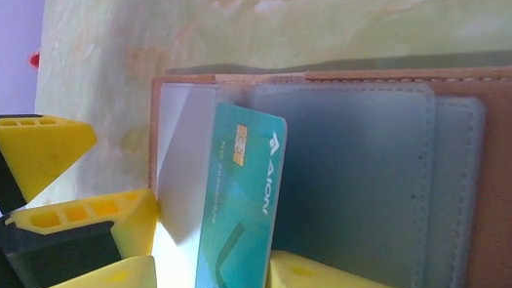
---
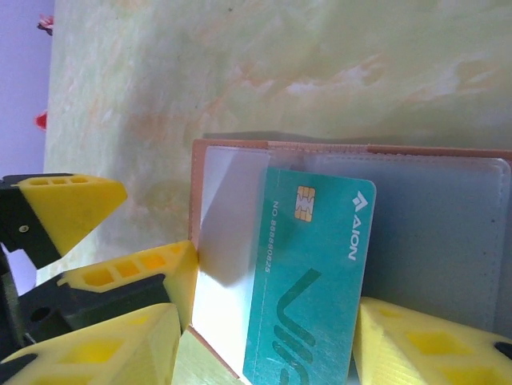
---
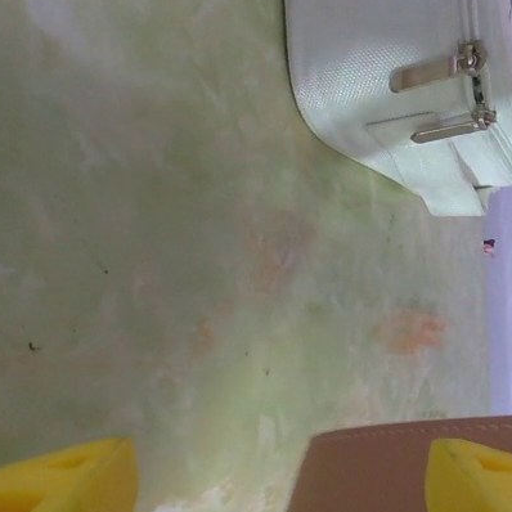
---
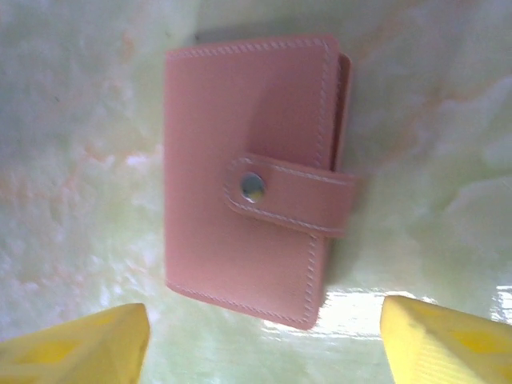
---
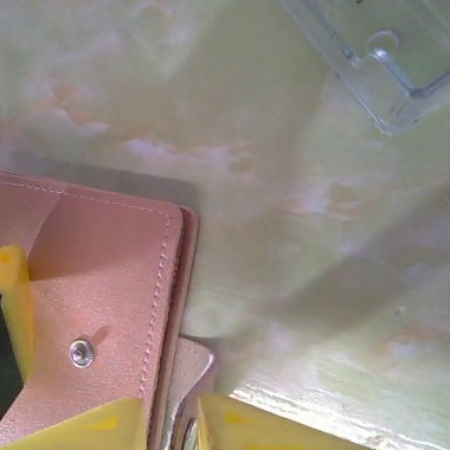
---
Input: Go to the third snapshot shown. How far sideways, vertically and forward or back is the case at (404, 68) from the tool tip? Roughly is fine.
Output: Right 5 cm, then up 4 cm, then forward 16 cm.
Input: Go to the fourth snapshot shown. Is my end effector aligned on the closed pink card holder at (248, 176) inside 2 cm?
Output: No.
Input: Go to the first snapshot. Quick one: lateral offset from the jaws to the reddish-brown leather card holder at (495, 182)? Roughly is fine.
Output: Right 5 cm.
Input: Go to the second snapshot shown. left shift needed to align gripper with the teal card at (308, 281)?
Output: No.
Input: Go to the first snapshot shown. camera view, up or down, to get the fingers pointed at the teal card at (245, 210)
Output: Up.
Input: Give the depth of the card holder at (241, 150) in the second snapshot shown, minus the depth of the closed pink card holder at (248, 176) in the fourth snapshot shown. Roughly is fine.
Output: 4 cm.
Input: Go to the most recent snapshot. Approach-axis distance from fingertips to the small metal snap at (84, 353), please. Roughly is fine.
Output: ~6 cm.
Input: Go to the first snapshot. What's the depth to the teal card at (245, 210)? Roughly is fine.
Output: ~9 cm.
